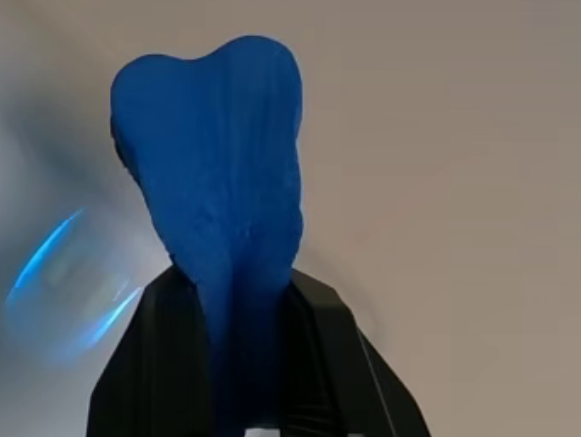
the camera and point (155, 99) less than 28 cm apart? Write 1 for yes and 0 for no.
1
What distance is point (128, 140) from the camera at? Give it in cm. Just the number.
12.3
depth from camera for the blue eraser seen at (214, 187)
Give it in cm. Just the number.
12.7
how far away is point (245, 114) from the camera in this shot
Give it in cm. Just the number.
12.9
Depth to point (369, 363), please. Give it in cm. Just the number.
10.8
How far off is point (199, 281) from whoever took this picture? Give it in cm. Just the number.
12.0
